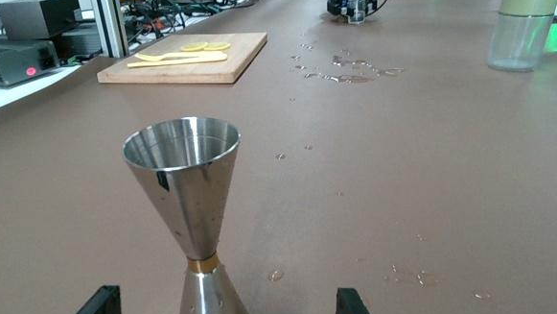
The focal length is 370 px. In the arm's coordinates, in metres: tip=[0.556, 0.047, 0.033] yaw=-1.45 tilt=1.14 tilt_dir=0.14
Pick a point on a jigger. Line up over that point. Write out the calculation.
Jigger: at (196, 181)
Spot straight below the gripper: (230, 294)
Gap right in the image ≈ -0.007 m
Gap up in the image ≈ 0.001 m
Image right, in the arm's axes = (cos(yaw), sin(yaw)) = (cos(-1.45), sin(-1.45)) = (0.121, -0.993)
Image up, in the arm's axes = (-sin(yaw), cos(yaw)) = (0.993, 0.121)
Move = gap right × image right + gap up × image up = -0.007 × (0.121, -0.993) + 0.001 × (0.993, 0.121) = (0.000, 0.007) m
Target = tip + move = (0.556, 0.047) + (0.000, 0.007) = (0.556, 0.054) m
Distance to move = √(0.000² + 0.007²) = 0.007 m
Already lined up (within 0.02 m)? 0.007 < 0.02, so yes
